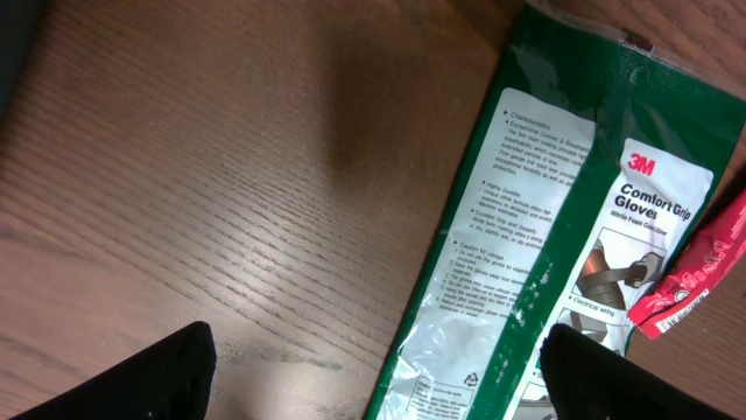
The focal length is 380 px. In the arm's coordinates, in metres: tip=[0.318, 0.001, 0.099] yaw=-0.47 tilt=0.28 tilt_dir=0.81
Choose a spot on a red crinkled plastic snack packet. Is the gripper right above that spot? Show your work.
Red crinkled plastic snack packet: pixel (713, 252)
Spot straight below the gripper: (357, 235)
Error right in the image ≈ 0.190 m
Error up in the image ≈ -0.008 m
Image right, in the arm's axes = (cos(yaw), sin(yaw)) = (cos(-0.47), sin(-0.47)) = (0.892, -0.453)
Image up, in the arm's axes = (-sin(yaw), cos(yaw)) = (0.453, 0.892)
Move = error right × image right + error up × image up = 0.190 × (0.892, -0.453) + (-0.008) × (0.453, 0.892) = (0.166, -0.093) m
Goal = tip + move = (0.318, 0.001) + (0.166, -0.093) = (0.484, -0.092) m
Length of the move = √(0.166² + (-0.093)²) = 0.190 m
Lined up (within 0.02 m)? 0.190 ≥ 0.02, so no
